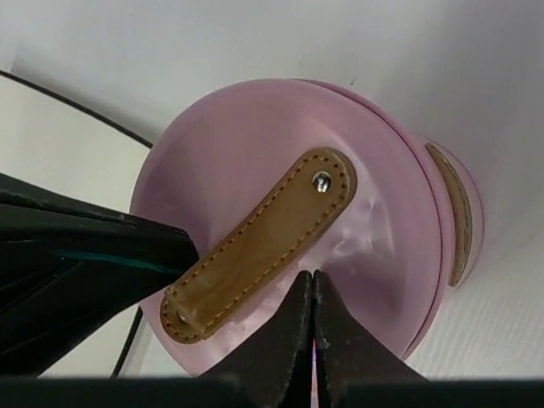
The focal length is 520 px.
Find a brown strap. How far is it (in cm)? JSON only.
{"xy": [316, 190], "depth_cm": 14.7}
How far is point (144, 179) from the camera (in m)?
0.17
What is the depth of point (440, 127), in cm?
29.2
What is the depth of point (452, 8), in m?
0.29
